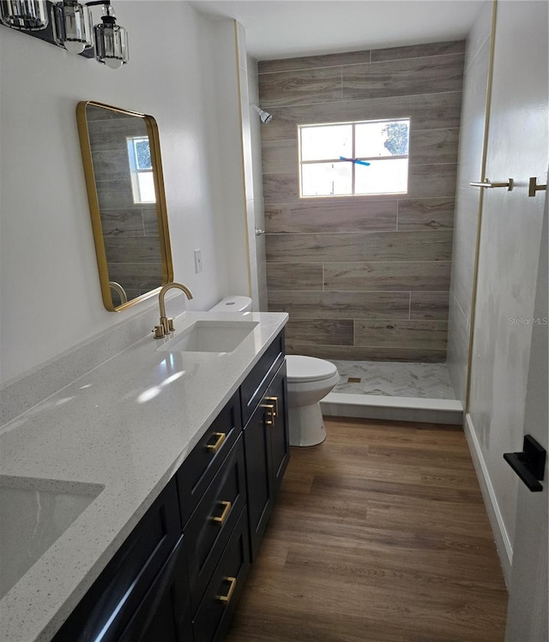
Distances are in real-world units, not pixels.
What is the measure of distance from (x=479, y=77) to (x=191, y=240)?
1.88 metres

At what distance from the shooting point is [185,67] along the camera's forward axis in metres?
2.50

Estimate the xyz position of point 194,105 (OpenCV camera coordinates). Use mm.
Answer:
(-430, -1160, 2625)

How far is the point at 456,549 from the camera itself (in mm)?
2045

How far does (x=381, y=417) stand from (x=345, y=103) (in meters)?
2.30

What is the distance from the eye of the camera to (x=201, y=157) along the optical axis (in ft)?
8.95

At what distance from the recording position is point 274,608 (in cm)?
180

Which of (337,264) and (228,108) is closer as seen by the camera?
(228,108)

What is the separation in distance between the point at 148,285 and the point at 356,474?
145cm

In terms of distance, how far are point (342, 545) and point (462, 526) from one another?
0.55 metres

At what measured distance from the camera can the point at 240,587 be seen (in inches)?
68.6

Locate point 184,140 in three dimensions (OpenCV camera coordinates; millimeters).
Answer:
(-463, -926, 2502)

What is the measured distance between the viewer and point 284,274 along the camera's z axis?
4.08 m

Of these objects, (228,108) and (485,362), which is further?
(228,108)

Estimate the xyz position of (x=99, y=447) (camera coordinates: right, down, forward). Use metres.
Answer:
(-0.43, 0.31, 1.19)

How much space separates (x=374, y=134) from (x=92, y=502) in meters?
3.45

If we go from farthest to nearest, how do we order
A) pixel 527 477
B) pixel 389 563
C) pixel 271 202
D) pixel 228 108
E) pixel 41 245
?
pixel 271 202 > pixel 228 108 > pixel 389 563 > pixel 41 245 > pixel 527 477

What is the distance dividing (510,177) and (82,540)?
6.45ft

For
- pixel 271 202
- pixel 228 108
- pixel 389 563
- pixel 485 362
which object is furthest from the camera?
pixel 271 202

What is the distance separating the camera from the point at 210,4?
2.55 m

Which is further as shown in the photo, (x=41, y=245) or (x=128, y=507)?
(x=41, y=245)

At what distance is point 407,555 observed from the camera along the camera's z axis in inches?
79.7

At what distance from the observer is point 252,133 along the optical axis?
361cm
